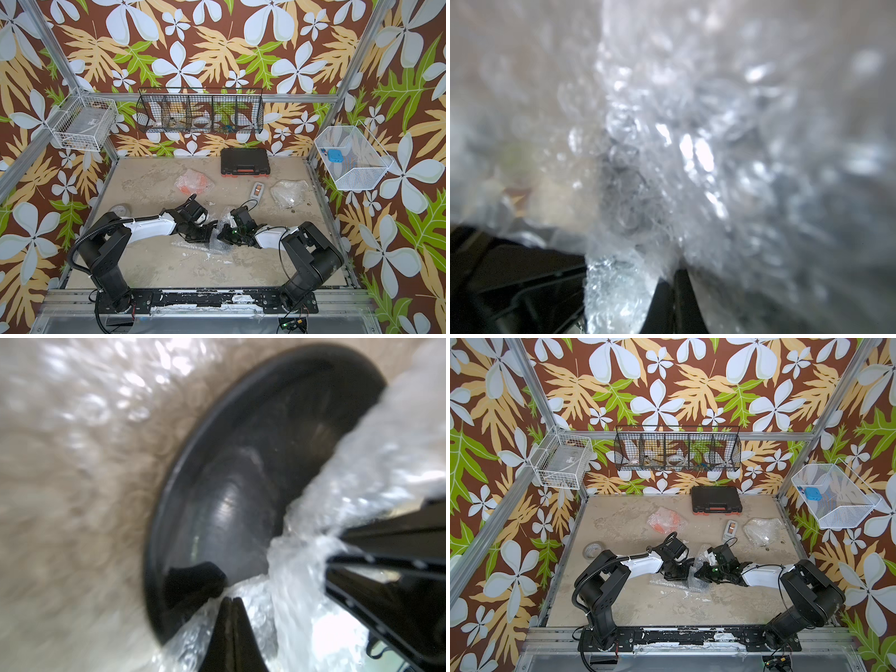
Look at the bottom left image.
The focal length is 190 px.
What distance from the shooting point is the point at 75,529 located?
0.067m

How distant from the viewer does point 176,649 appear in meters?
0.095

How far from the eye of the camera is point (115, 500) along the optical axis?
0.070 meters

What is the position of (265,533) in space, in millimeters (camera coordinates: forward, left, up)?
(109, -25, -16)

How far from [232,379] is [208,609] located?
9.9cm

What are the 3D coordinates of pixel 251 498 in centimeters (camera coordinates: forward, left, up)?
(9.7, -1.5, 0.3)

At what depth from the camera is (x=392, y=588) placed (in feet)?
0.313

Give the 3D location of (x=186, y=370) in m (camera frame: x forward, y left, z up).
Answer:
(0.066, 0.013, 0.045)

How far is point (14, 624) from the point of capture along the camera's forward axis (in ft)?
0.223

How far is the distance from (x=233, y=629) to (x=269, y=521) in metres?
0.055

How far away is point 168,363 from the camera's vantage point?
0.209ft

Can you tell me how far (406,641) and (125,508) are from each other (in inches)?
5.12

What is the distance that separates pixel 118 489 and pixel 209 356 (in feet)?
0.186

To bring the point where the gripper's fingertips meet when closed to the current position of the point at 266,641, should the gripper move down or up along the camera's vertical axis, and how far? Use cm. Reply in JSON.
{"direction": "down", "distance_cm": 2.9}

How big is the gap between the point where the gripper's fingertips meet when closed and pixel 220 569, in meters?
0.019

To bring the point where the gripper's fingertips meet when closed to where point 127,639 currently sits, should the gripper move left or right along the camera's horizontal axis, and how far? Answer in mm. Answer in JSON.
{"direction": "left", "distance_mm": 49}

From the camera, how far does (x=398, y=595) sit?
0.092m

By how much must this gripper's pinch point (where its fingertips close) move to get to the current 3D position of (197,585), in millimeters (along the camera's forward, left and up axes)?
(1, 17, 11)

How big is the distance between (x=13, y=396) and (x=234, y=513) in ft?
0.271

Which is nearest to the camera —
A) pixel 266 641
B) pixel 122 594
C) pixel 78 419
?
pixel 78 419

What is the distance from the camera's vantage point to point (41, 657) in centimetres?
7.6

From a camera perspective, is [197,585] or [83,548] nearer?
[83,548]

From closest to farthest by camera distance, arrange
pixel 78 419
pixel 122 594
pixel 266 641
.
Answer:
1. pixel 78 419
2. pixel 122 594
3. pixel 266 641

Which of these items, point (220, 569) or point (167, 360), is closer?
point (167, 360)

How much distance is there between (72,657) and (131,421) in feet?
0.305

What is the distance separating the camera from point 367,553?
77 mm

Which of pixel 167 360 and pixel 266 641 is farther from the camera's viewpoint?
pixel 266 641
